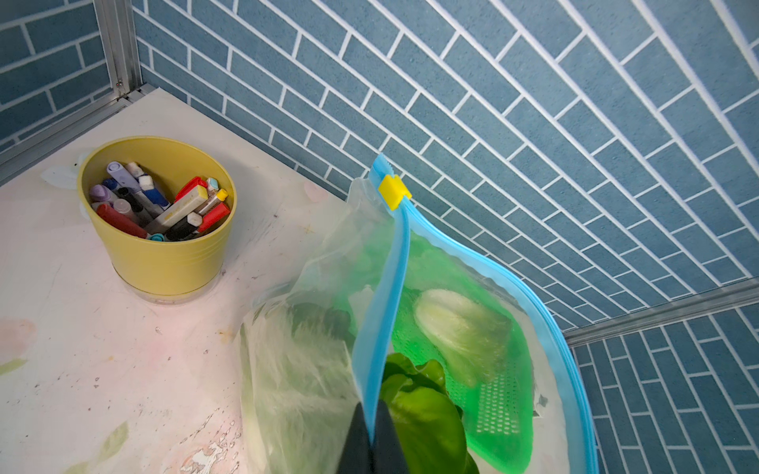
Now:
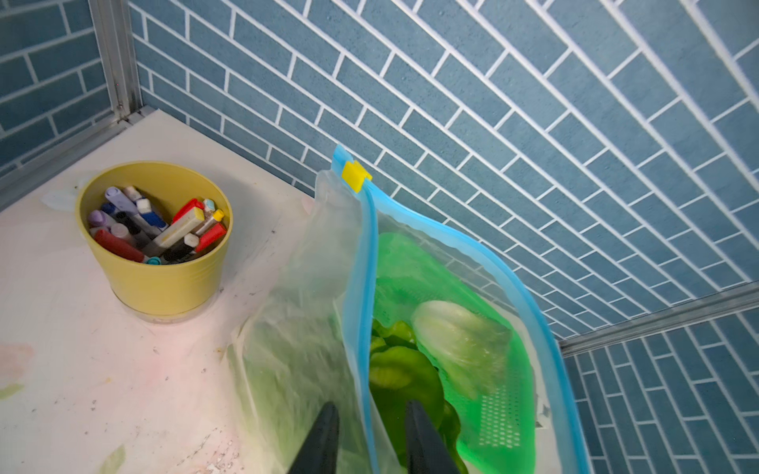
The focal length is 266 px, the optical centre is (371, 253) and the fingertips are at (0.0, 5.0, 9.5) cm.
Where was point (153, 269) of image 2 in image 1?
[156, 246]
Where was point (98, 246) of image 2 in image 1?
[100, 220]
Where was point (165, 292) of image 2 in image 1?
[167, 270]
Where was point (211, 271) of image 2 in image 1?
[213, 252]
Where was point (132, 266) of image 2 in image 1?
[135, 242]
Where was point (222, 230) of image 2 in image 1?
[226, 210]
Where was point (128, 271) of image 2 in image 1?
[131, 247]
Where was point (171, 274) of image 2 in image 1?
[174, 251]
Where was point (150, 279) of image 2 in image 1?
[153, 256]
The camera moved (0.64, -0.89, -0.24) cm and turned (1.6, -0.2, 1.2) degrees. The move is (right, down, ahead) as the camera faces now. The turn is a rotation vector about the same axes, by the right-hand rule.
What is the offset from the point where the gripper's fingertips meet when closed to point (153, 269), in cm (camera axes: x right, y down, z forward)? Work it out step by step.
In image 1: (156, 246)
Lens distortion: small, but non-square pixels can throw off triangulation
Depth by eye ~ 22.6 cm
Right of the camera ~ -18.5 cm
Down from the camera ~ 1.2 cm
From the fingertips = (right, down, depth) - fingertips = (-18.5, 1.2, 22.6) - (0.0, 5.0, 9.5) = (-18.5, -3.8, 13.1) cm
Is that point where the fingertips would close? no
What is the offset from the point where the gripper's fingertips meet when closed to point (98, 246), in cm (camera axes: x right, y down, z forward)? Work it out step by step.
In image 1: (100, 220)
Lens distortion: small, but non-square pixels can throw off triangulation
Depth by eye ~ 21.7 cm
Right of the camera = (x - centre x) * depth / focal length = (98 - 371) * 21.7 / 266 = -22.3 cm
Down from the camera = (y - centre y) * depth / focal length = (246 - 253) * 21.7 / 266 = -0.6 cm
From the fingertips = (right, down, depth) - fingertips = (-22.3, -0.6, 21.7) - (0.0, 5.0, 9.5) = (-22.3, -5.6, 12.2) cm
Is that point where the fingertips would close? no
